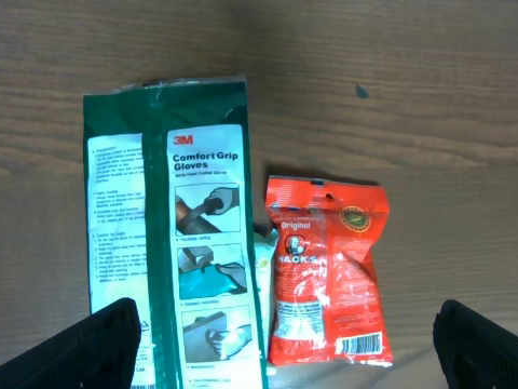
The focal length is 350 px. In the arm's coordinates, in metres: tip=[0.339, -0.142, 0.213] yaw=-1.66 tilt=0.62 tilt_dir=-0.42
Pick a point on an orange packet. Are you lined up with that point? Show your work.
Orange packet: at (329, 215)
Where the gripper would land if it went straight down: (230, 267)
Error right in the image ≈ 0.086 m
Error up in the image ≈ 0.043 m
Image right, in the arm's axes = (cos(yaw), sin(yaw)) = (cos(-1.66), sin(-1.66)) = (-0.089, -0.996)
Image up, in the arm's axes = (-sin(yaw), cos(yaw)) = (0.996, -0.089)
Move = error right × image right + error up × image up = 0.086 × (-0.089, -0.996) + 0.043 × (0.996, -0.089) = (0.035, -0.089) m
Goal = tip + move = (0.339, -0.142) + (0.035, -0.089) = (0.374, -0.231) m
Length of the move = √(0.035² + (-0.089)²) = 0.096 m
Lined up (within 0.02 m)? 0.096 ≥ 0.02, so no
